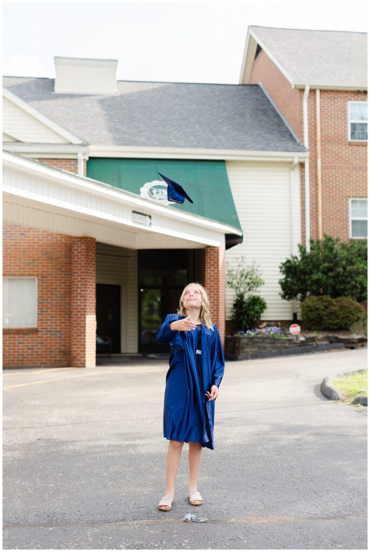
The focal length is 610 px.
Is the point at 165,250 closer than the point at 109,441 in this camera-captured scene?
No

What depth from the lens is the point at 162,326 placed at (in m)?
4.78

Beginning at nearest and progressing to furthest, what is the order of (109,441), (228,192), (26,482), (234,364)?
1. (26,482)
2. (109,441)
3. (234,364)
4. (228,192)

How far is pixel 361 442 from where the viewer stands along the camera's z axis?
7.08 meters

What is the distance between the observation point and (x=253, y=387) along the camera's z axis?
38.2ft

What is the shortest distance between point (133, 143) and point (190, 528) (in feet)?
54.8

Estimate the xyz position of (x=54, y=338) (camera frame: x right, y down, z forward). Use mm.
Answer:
(-3518, 1676, 16422)

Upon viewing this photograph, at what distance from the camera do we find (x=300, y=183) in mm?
21203

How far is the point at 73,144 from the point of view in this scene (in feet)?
57.4

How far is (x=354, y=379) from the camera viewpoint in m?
11.4

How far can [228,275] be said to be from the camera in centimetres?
2038

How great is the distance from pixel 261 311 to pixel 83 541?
1607 centimetres

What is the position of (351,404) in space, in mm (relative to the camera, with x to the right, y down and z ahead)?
(2589, 1993, 9500)

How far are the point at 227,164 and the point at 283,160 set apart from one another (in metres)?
1.91

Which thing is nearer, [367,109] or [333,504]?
[333,504]

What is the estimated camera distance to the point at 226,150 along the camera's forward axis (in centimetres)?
2031

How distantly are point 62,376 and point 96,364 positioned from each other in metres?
3.81

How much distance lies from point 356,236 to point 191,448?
59.0 feet

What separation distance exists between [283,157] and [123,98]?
693cm

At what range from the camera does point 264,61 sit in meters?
24.9

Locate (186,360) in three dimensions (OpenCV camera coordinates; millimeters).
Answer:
(15, 664, 4773)

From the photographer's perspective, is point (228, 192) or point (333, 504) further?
point (228, 192)

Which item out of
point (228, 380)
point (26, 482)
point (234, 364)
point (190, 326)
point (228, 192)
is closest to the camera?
point (190, 326)
